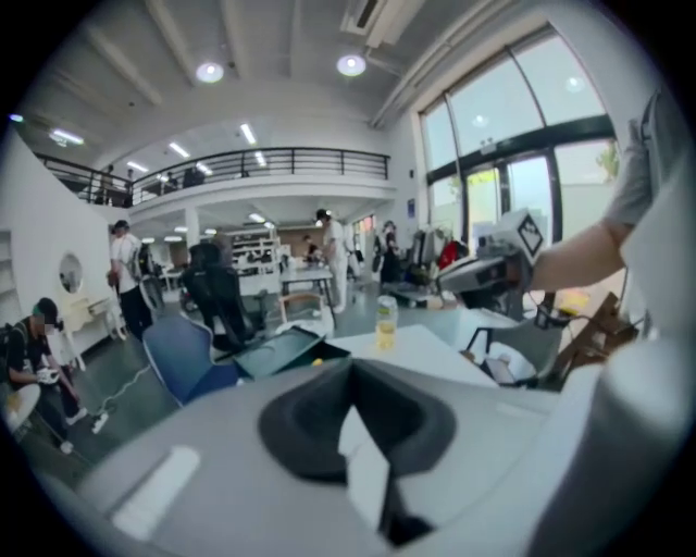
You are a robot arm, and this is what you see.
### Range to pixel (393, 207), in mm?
Maybe 4148 mm.

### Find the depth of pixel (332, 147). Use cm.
Around 352.6 cm.

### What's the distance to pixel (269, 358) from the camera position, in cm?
It's roughly 40.2 cm from the lens.

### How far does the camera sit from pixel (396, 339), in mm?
591 mm or so.

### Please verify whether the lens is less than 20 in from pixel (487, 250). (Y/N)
Y

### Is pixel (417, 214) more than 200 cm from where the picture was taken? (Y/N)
Y

